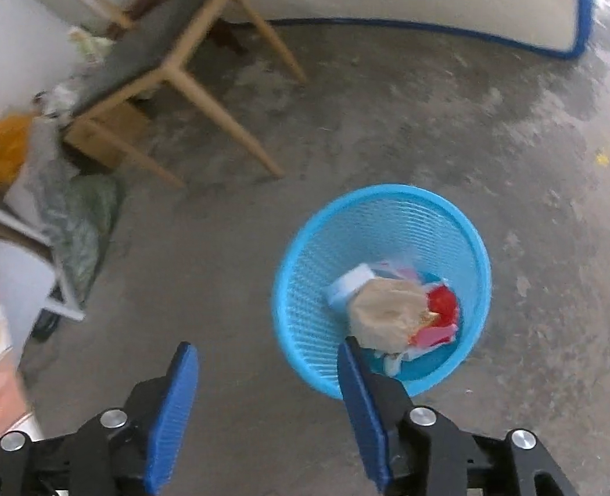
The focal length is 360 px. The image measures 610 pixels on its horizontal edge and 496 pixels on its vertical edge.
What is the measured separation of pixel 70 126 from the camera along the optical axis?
3.722 ft

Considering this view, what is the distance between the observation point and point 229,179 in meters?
0.926

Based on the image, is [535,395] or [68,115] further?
[68,115]

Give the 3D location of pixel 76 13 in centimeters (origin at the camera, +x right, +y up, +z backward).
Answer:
(-104.9, 115.9, -118.4)

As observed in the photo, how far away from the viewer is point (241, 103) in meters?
1.055

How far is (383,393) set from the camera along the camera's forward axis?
8.7 centimetres

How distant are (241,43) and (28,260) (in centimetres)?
113.0

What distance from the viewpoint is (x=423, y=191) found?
0.389 meters

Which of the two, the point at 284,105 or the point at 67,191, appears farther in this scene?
the point at 67,191

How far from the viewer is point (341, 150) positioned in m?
0.778

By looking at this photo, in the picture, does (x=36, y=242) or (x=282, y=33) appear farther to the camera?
(x=36, y=242)

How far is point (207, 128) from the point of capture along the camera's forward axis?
43.15 inches

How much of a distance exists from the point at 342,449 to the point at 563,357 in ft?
1.244

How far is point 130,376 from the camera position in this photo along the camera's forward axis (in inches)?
32.08

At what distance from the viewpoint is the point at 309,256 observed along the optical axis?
46.3 cm

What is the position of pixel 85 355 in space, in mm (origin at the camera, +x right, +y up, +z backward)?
(-698, -343, -953)

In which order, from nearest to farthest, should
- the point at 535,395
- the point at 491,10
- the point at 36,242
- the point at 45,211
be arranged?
the point at 535,395
the point at 491,10
the point at 45,211
the point at 36,242

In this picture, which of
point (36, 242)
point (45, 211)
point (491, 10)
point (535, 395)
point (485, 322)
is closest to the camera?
point (535, 395)

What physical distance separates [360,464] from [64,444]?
545mm

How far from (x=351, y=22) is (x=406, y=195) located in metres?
0.849

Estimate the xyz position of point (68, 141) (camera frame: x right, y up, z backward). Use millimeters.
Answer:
(-920, 440, -1149)

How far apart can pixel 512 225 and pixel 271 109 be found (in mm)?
714

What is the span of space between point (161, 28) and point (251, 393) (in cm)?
75.2
